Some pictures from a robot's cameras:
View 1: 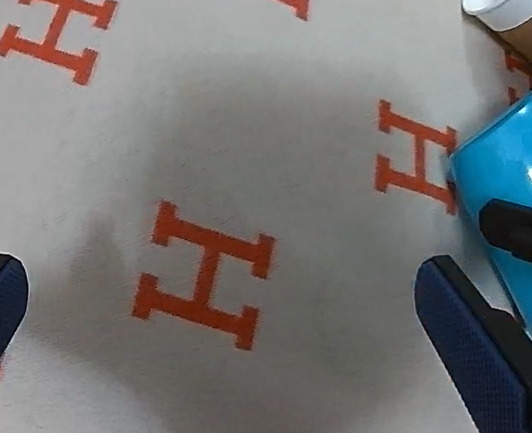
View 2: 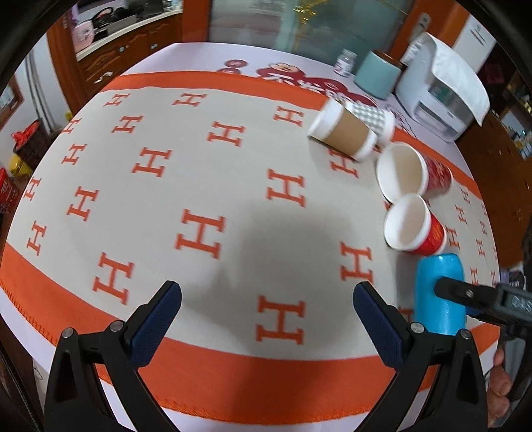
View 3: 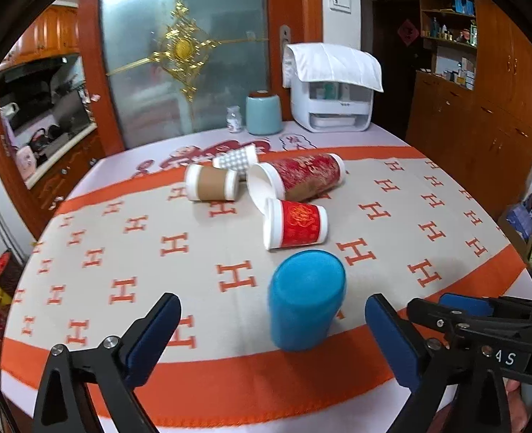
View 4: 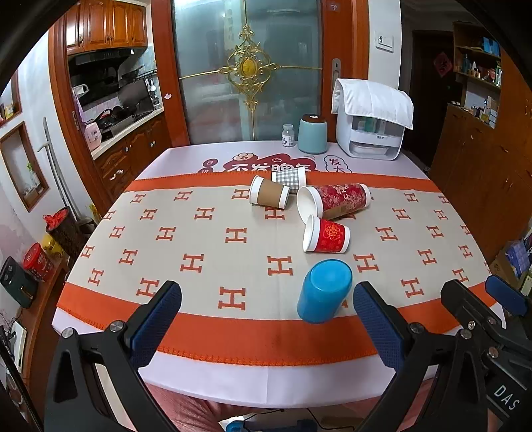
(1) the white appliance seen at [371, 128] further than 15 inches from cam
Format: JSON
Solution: {"answer": true}
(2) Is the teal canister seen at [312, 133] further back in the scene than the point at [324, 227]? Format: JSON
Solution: {"answer": true}
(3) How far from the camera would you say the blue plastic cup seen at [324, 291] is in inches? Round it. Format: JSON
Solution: {"answer_in": 9}
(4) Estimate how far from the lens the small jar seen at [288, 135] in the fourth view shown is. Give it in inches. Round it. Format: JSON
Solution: {"answer_in": 30}
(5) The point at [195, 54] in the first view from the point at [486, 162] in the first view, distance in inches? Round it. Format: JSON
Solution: {"answer_in": 5}
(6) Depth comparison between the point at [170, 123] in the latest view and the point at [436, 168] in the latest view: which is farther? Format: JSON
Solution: {"answer": "point at [436, 168] in the latest view"}
